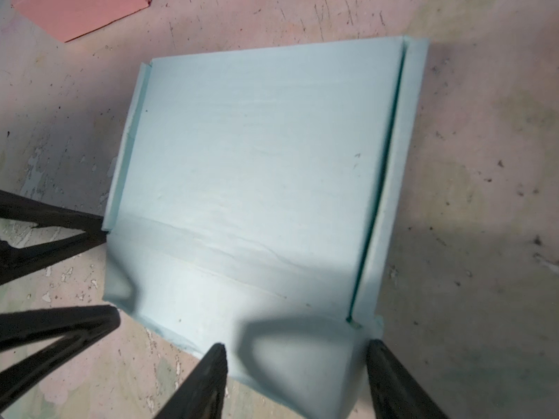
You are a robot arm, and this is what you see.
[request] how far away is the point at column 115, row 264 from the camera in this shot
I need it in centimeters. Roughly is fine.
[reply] Approximately 14 cm
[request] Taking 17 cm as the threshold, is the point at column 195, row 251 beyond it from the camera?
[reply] No
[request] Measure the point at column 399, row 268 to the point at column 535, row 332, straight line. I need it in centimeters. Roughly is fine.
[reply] Approximately 5 cm
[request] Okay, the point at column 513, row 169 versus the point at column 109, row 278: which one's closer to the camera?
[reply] The point at column 513, row 169
